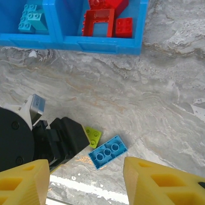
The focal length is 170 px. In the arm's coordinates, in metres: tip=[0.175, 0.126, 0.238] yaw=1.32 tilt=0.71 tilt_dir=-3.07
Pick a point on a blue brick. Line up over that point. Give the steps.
Blue brick: pixel (107, 151)
Where the gripper would land: (117, 147)
Error right in the picture ≈ -0.018 m
Error up in the picture ≈ -0.006 m
Picture right, in the arm's axes = (cos(yaw), sin(yaw)) = (cos(1.32), sin(1.32)) = (0.248, 0.969)
Picture up, in the arm's axes = (-sin(yaw), cos(yaw)) = (-0.969, 0.248)
Move = error right * picture right + error up * picture up = -0.018 * (0.248, 0.969) + (-0.006) * (-0.969, 0.248) = (0.001, -0.019) m
Target = tip + move = (0.175, 0.126) + (0.001, -0.019) = (0.176, 0.107) m
Length of the move = sqrt(0.001^2 + (-0.019)^2) = 0.019 m
Lined up already (within 0.02 m)? 0.019 < 0.02, so yes
